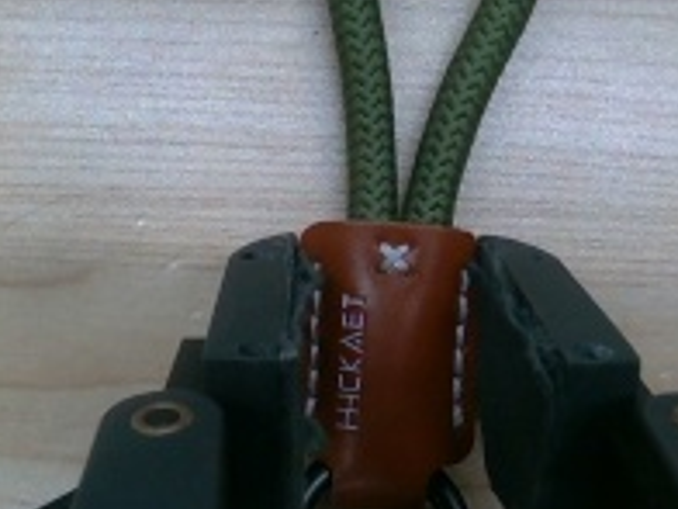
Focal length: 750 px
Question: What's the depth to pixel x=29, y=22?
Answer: Pixel x=29, y=22 sits about 11.1 centimeters away.

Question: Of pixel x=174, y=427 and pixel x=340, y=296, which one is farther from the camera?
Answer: That's pixel x=340, y=296.

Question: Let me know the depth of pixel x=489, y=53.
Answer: The camera is 9.6 centimeters from pixel x=489, y=53.

